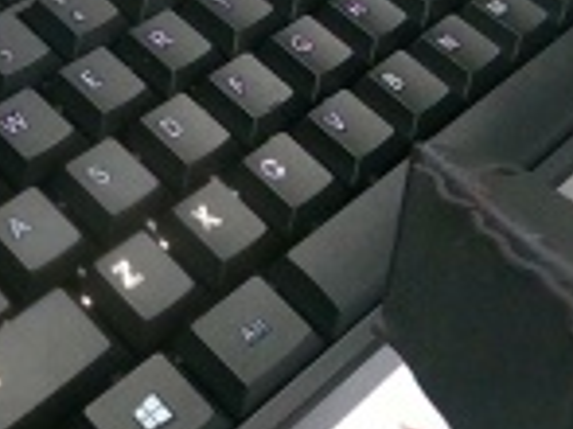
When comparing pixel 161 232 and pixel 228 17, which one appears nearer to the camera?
pixel 161 232

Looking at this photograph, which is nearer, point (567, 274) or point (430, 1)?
point (567, 274)

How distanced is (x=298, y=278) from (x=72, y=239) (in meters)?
0.041

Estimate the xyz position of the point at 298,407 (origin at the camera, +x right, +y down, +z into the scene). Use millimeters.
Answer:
(2, 32, 144)

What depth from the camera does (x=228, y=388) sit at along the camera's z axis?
0.458 feet

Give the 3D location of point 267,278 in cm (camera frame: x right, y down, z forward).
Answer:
(-0.4, 1.2, 15.7)

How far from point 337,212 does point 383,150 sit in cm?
1.6

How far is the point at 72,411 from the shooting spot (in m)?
0.132

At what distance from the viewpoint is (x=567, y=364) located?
0.085m

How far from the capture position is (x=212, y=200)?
157 millimetres

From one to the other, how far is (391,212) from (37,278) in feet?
0.226

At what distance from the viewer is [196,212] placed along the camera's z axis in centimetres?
15.5

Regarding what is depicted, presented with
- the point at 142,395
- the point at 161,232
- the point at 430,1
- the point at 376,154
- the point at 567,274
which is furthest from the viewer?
the point at 430,1

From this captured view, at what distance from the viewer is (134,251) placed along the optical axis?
0.481 feet

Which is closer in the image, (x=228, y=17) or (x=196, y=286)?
(x=196, y=286)

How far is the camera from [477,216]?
0.098m

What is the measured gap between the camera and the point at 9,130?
0.153m

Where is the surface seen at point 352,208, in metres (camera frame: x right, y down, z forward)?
(0.011, -0.001, 0.167)

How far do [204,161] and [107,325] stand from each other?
0.038 metres

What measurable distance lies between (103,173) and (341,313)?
4.9 cm

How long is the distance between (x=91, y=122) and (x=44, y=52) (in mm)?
18

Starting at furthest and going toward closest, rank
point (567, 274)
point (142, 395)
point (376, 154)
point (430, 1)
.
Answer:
point (430, 1) → point (376, 154) → point (142, 395) → point (567, 274)

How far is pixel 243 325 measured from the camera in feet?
0.476
